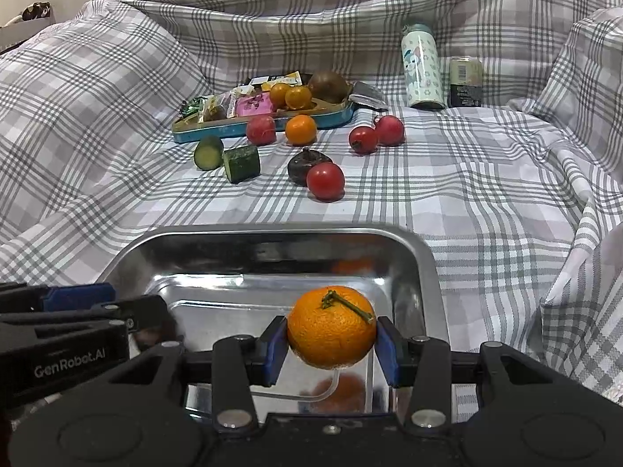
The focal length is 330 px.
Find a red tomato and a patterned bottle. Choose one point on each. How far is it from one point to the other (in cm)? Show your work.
Red tomato: pixel (326, 178), depth ~ 28.9 cm
Patterned bottle: pixel (419, 54), depth ~ 48.5 cm
Gap across the image ~ 30.2 cm
Depth gap = 48.5 - 28.9 = 19.6 cm
Total distance = sqrt(gap across the image**2 + depth gap**2) = sqrt(30.2**2 + 19.6**2) = 36.0 cm
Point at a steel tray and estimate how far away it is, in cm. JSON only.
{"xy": [222, 280], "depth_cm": 25.5}
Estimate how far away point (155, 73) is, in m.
0.515
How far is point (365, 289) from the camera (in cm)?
23.4
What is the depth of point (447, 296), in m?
0.219
